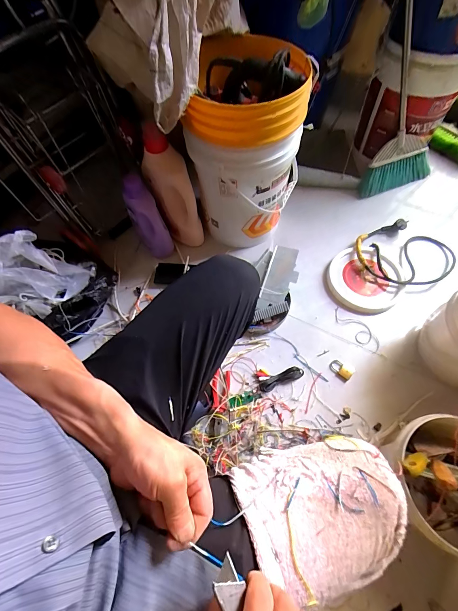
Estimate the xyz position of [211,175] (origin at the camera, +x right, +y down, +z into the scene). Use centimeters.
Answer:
(-4.4, -33.6, 76.1)

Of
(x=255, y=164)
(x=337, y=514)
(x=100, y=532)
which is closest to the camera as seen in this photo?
(x=100, y=532)

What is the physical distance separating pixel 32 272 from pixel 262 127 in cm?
63.8

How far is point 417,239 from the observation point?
0.985m

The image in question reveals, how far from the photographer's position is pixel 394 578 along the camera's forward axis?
0.589 metres

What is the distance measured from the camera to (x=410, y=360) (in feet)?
2.579

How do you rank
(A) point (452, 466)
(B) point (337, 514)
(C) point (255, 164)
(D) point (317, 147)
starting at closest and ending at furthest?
(B) point (337, 514), (A) point (452, 466), (C) point (255, 164), (D) point (317, 147)

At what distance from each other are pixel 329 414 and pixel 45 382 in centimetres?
64.9

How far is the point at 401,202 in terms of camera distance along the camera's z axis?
1621 mm

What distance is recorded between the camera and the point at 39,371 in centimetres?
31.9

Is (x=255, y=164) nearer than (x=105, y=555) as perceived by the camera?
No

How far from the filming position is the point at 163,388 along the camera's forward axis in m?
0.429

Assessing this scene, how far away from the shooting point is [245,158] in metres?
0.683

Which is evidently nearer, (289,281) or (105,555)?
(105,555)

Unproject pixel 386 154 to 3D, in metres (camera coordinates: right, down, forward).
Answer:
(0.555, -0.533, 1.037)

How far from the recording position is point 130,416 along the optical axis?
30.6cm

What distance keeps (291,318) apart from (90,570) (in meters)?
0.703

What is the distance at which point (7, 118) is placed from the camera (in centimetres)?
65.8

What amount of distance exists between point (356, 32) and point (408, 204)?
902 millimetres

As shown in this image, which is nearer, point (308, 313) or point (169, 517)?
point (169, 517)

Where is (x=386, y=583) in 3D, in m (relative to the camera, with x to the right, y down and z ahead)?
(0.315, 0.554, 0.587)

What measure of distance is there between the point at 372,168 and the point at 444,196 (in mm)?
837

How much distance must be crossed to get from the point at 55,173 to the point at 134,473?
75.3 cm
